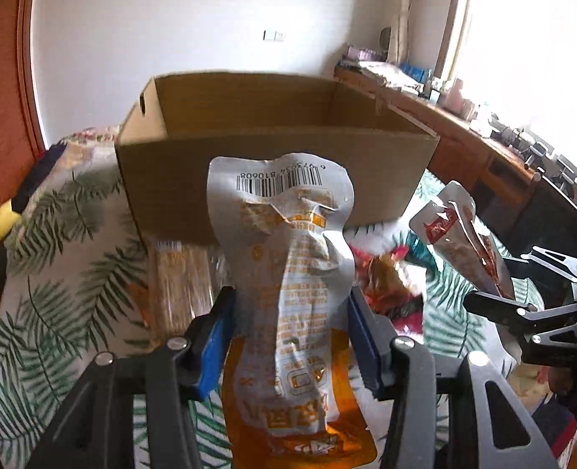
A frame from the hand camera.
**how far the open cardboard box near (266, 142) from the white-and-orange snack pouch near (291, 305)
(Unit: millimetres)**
119 mm

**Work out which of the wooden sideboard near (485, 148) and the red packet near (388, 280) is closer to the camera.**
the red packet

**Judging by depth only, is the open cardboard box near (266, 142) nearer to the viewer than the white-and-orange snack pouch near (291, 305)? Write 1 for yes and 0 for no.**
0

